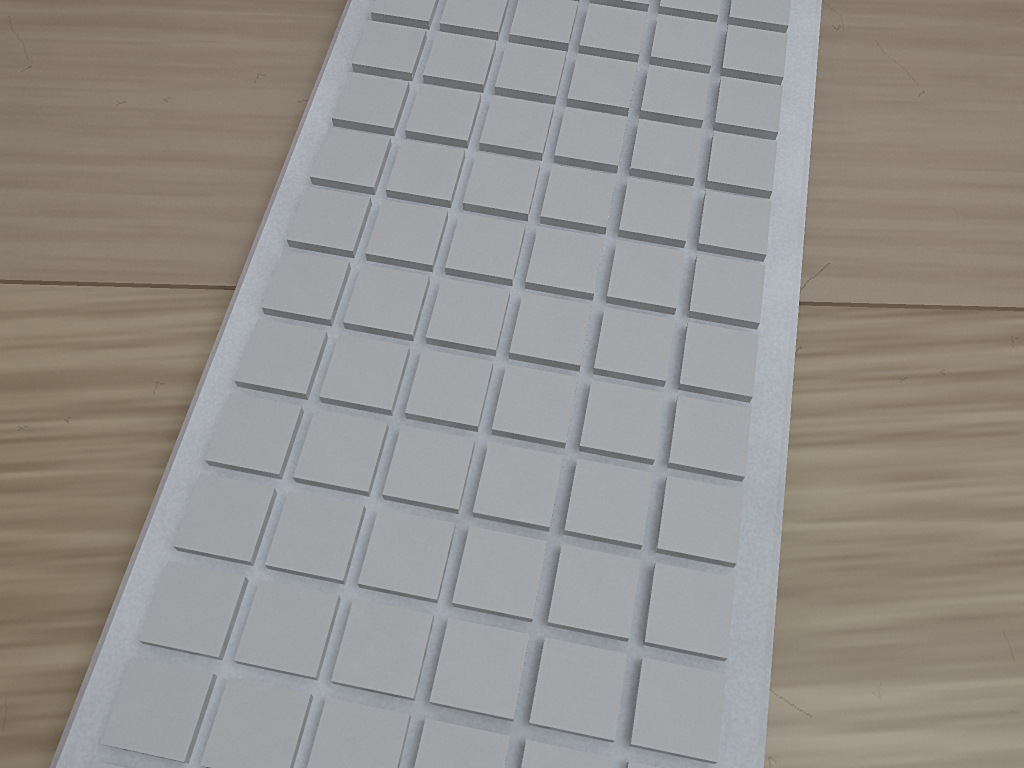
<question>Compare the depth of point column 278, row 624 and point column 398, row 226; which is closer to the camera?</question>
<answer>Point column 278, row 624.</answer>
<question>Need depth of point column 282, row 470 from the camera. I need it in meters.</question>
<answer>Roughly 0.205m.</answer>
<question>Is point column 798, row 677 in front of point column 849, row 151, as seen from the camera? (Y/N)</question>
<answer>Y.</answer>
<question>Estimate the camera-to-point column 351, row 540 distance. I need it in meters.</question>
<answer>Roughly 0.197m.</answer>
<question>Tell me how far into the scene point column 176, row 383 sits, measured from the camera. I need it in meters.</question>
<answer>Roughly 0.233m.</answer>
